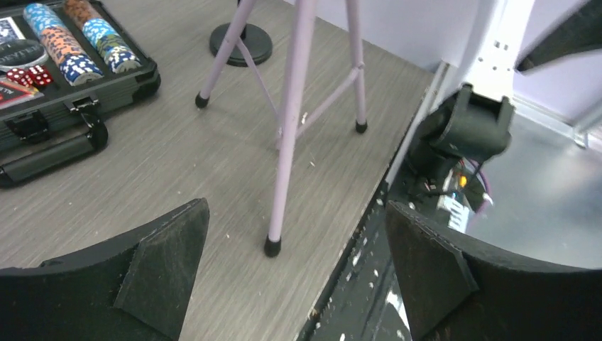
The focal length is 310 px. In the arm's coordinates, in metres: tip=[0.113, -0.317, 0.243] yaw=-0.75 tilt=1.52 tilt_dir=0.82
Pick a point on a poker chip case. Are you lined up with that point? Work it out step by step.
Poker chip case: pixel (76, 104)
Spot straight below the gripper: (260, 313)
Gap right in the picture ≈ -0.249 m
Gap up in the picture ≈ 0.218 m
Picture right, in the arm's axes = (cos(yaw), sin(yaw)) = (cos(-0.75), sin(-0.75)) = (0.732, -0.682)
Picture up, in the arm's axes = (-sin(yaw), cos(yaw)) = (0.682, 0.732)
Move = gap right · picture right + gap up · picture up = -0.249 · (0.732, -0.682) + 0.218 · (0.682, 0.732) = (-0.034, 0.329) m
Goal = tip + move = (0.113, -0.317) + (-0.034, 0.329) = (0.079, 0.012) m
Length of the move = √((-0.034)² + 0.329²) = 0.331 m
Lined up (within 0.02 m)? 0.331 ≥ 0.02, so no
